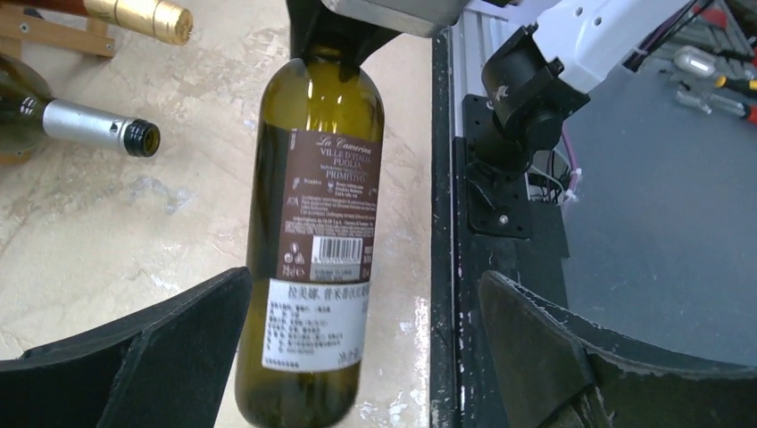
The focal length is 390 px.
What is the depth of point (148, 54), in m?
0.435
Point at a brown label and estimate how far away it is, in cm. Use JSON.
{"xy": [329, 201], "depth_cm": 19.8}
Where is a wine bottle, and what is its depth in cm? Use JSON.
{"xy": [156, 18], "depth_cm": 27.2}
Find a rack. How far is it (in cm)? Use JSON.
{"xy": [22, 27], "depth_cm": 31.1}
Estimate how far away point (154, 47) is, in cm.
44.3
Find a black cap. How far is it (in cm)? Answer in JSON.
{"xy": [143, 133], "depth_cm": 28.2}
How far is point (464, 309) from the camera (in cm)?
35.9
